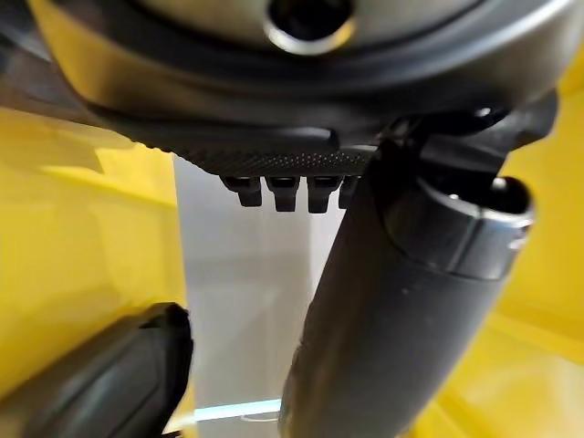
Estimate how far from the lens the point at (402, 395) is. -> 6.9 centimetres
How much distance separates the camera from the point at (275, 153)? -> 6.8 centimetres
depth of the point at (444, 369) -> 6.5 centimetres
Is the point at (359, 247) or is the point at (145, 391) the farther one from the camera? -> the point at (145, 391)
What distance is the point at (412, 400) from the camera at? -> 6.9 centimetres
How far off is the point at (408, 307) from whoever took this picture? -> 6.1 centimetres
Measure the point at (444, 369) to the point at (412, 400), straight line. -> 1.2 centimetres
